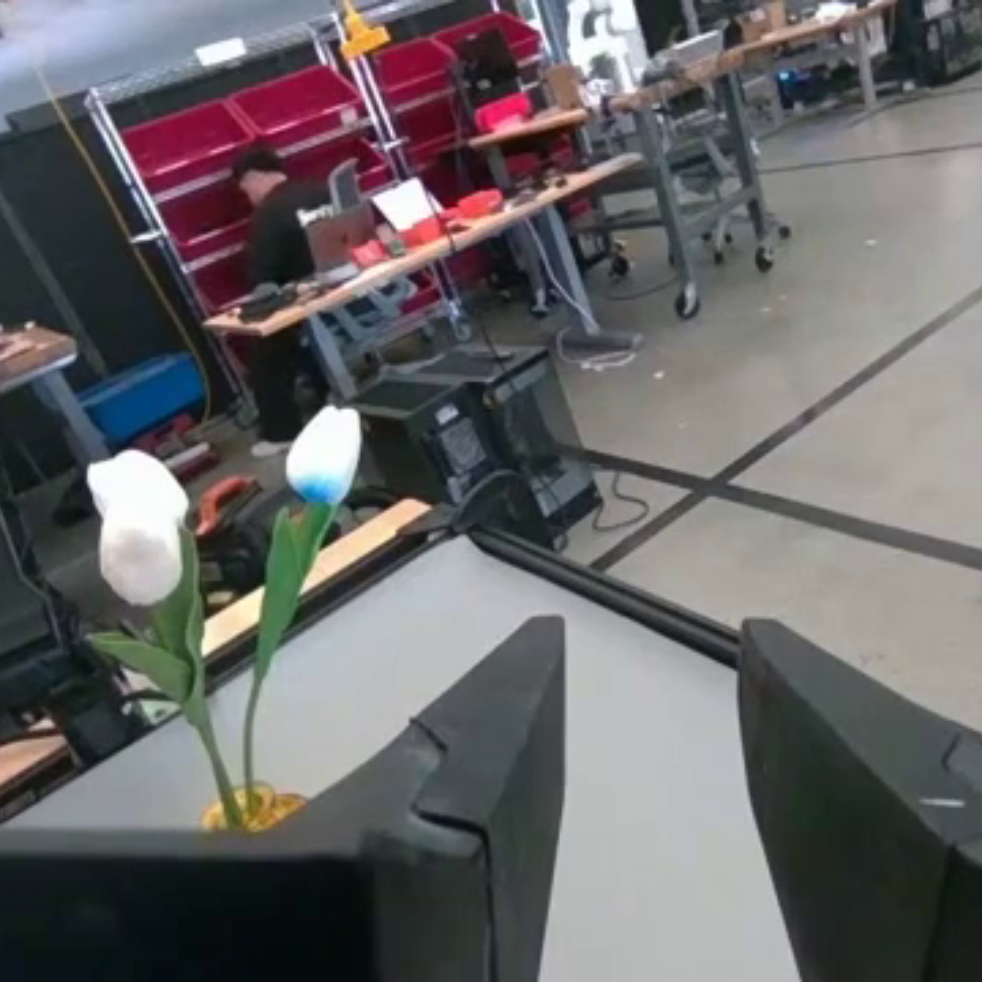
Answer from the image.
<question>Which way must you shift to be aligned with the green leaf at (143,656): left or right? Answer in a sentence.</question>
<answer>I'm going with left.</answer>
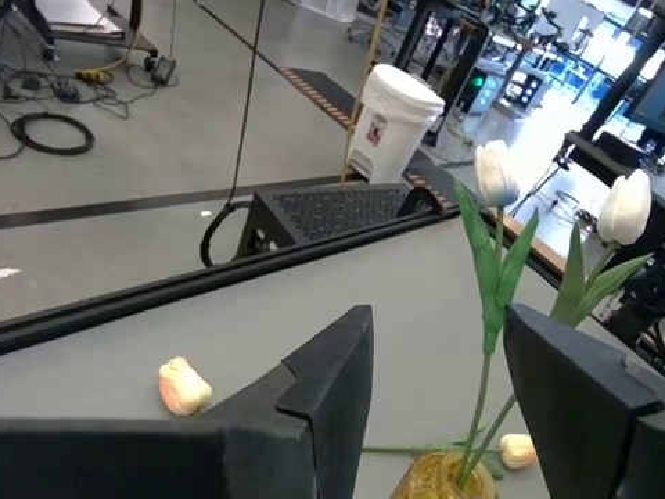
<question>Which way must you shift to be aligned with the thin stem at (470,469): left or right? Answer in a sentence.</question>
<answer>I'm going with right.</answer>
